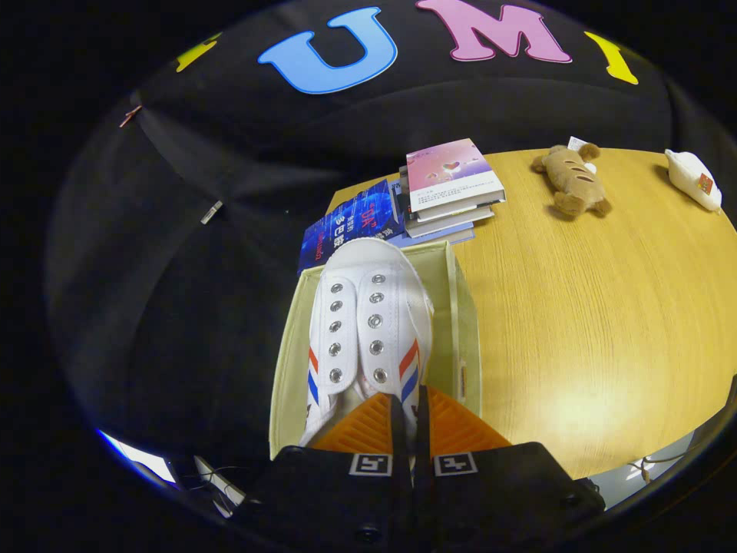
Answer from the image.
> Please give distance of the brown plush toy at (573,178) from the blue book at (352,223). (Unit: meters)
Roughly 0.461 m.
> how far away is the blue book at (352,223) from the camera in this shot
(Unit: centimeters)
Maybe 52.5 cm.
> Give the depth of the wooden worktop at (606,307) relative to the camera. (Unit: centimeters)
The depth is 24.2 cm.
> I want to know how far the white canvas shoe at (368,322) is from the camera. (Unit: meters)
Looks like 0.148 m.
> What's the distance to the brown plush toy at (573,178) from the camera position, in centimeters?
That's 31.4 cm.
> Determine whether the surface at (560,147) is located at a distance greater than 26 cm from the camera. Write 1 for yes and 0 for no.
1
